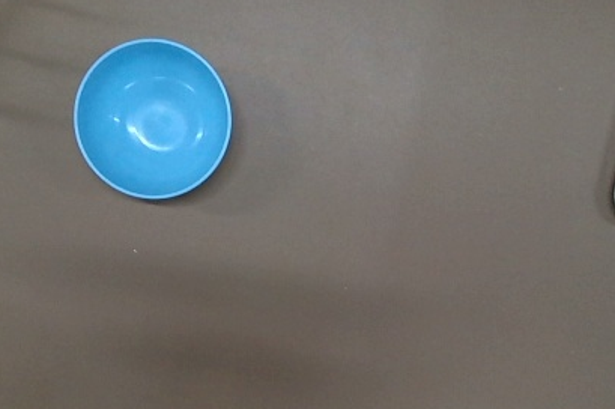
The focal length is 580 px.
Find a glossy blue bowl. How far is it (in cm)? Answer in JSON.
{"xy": [152, 118], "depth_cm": 53.5}
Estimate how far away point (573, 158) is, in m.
0.55
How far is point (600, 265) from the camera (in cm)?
55.7
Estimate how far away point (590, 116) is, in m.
0.54
